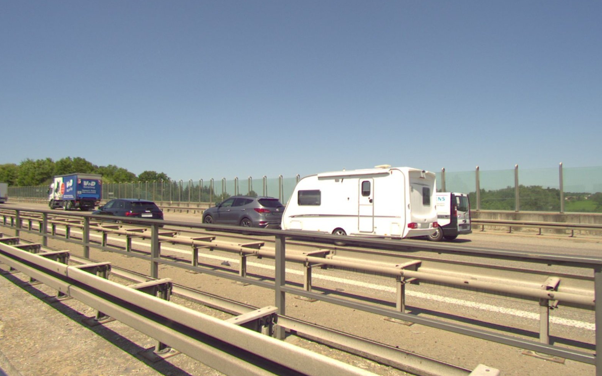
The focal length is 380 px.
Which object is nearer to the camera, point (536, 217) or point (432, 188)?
point (432, 188)

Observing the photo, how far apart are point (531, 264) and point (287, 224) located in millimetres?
8005

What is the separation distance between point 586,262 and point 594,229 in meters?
9.29

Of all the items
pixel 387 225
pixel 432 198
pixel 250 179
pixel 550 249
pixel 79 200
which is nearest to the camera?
pixel 432 198

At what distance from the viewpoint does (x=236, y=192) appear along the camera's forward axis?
119 feet

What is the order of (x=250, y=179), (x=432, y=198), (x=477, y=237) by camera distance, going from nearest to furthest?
1. (x=477, y=237)
2. (x=432, y=198)
3. (x=250, y=179)

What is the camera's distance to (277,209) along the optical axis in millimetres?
15142

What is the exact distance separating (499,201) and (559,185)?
10784 millimetres

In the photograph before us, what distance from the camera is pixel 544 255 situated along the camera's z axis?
11.6 metres

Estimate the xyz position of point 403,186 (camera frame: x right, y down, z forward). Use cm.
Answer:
(302, -4, 1126)

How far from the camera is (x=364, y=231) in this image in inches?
474

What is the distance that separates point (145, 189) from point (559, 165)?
1726 inches

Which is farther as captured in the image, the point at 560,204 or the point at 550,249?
the point at 560,204

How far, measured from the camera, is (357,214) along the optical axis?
12.3 meters

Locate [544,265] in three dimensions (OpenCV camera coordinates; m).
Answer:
(5.92, 1.84, 9.32)

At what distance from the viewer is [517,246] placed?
1456cm

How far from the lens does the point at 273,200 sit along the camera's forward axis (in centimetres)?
1560

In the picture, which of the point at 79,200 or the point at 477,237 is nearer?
the point at 477,237

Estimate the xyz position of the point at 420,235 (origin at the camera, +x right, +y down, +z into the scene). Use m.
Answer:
(3.39, 1.31, 10.85)

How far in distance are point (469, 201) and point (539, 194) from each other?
1279cm

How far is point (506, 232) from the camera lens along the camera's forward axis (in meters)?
11.1

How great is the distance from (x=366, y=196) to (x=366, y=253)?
3.10 meters

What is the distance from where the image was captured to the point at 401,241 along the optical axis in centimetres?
1130
